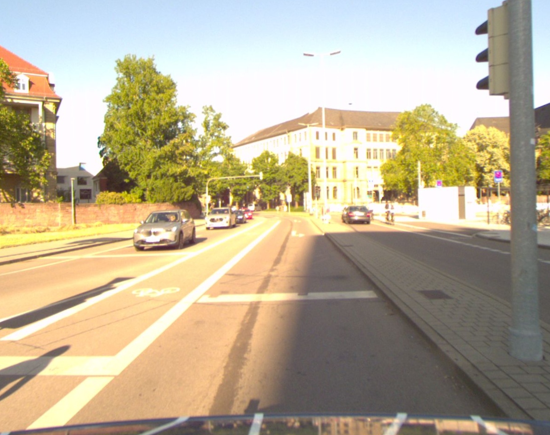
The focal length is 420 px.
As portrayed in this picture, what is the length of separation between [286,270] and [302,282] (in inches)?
77.6

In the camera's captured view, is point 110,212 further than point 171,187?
No

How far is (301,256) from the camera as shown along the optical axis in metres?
13.5

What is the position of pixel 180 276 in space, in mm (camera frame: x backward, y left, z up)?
(-10542, 2380, -1471)

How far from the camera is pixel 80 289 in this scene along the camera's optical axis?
9358 millimetres

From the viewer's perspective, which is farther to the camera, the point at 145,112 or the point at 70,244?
the point at 145,112

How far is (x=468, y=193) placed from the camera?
36913 millimetres

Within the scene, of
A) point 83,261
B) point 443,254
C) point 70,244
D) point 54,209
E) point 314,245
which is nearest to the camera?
point 443,254

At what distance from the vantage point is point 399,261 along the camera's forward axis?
10.8 metres

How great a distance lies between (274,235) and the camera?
24.6m

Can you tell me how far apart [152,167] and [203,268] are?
42506mm

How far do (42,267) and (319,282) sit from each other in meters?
9.70

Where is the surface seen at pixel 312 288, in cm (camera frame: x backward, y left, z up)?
(-843, -72, -139)

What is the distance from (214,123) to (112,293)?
50.8 metres

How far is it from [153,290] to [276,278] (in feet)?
9.02

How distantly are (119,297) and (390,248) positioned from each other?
998 cm

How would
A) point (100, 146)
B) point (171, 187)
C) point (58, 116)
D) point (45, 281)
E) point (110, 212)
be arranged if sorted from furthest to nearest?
point (100, 146) → point (58, 116) → point (171, 187) → point (110, 212) → point (45, 281)

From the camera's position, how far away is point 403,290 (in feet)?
24.3

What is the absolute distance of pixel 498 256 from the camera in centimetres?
1277

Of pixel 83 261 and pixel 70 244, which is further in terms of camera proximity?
pixel 70 244

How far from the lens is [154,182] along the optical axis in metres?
50.7

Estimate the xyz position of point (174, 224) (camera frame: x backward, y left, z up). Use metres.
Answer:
(-17.22, 4.16, -0.27)

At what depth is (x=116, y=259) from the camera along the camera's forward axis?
1513 cm
